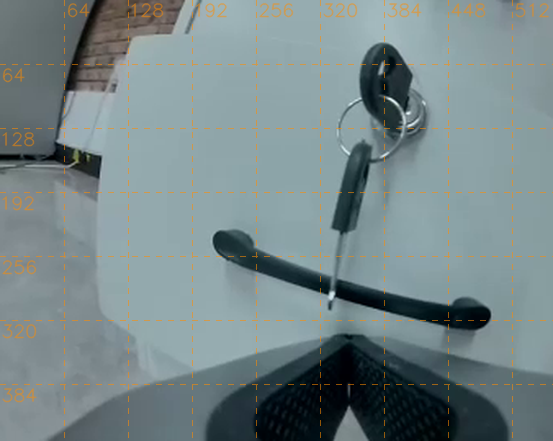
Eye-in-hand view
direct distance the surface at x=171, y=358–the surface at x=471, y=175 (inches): 9.8
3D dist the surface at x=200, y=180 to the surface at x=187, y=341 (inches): 4.6
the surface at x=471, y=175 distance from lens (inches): 3.9
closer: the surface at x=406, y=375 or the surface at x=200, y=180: surface at x=406, y=375
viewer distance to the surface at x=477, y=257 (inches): 4.0
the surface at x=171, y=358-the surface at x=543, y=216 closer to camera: surface at x=543, y=216
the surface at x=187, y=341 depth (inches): 6.9
